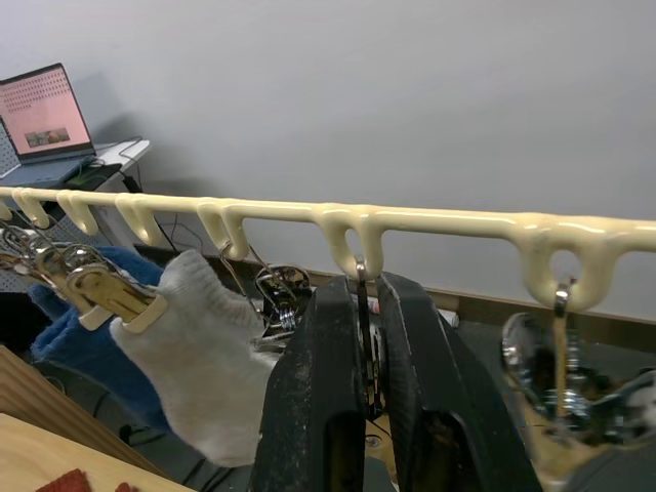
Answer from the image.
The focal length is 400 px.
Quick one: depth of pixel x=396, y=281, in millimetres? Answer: 87 mm
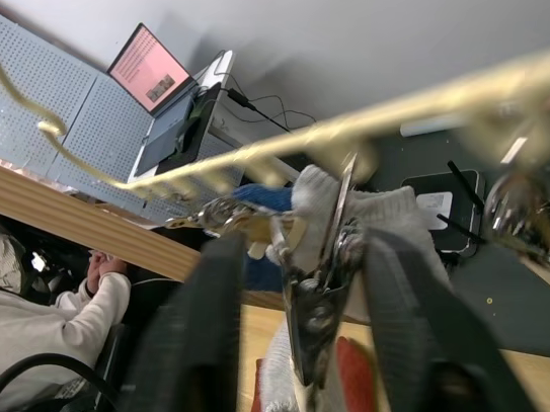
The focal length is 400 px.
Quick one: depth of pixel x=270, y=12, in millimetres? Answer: 1052 mm
